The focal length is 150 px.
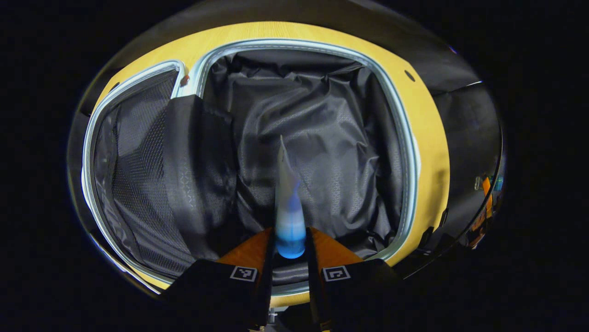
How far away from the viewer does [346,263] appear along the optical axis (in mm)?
71

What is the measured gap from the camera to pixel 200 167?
89 mm

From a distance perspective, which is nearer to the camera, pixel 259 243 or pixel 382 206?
pixel 259 243

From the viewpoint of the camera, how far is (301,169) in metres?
0.162

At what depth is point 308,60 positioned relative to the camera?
0.454ft

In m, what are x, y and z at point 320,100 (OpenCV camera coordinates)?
(0.035, -0.100, 0.170)

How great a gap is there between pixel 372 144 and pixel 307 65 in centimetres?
14.9

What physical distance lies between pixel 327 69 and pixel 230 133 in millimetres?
163

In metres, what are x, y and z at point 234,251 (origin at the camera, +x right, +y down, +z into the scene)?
(-0.044, 0.070, 0.085)

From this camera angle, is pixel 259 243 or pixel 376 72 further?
pixel 376 72

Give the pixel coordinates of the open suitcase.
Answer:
(409, 151)

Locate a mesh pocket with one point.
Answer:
(134, 184)

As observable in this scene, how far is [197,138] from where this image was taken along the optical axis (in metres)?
0.087

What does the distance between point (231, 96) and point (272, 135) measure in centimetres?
7.7

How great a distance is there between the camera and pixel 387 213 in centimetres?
16.1

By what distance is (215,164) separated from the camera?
0.359ft

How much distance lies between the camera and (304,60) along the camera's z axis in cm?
13.7

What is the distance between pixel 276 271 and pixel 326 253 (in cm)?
8.4

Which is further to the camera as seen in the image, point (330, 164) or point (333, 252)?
point (330, 164)
